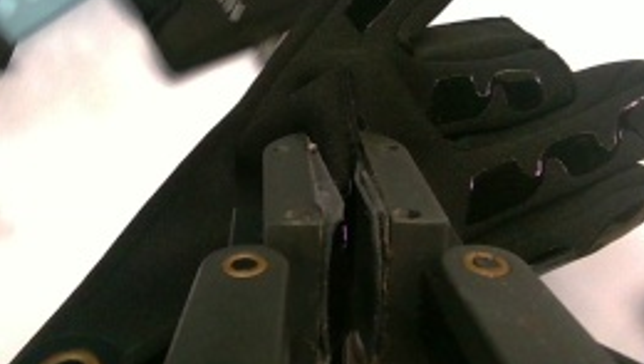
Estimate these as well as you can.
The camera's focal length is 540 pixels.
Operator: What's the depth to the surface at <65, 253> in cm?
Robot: Its depth is about 20.5cm.
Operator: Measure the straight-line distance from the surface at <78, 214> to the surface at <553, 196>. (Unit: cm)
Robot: Looks like 17.4cm.
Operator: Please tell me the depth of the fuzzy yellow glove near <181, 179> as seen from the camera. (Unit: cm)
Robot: I can't tell, because I don't see any fuzzy yellow glove.
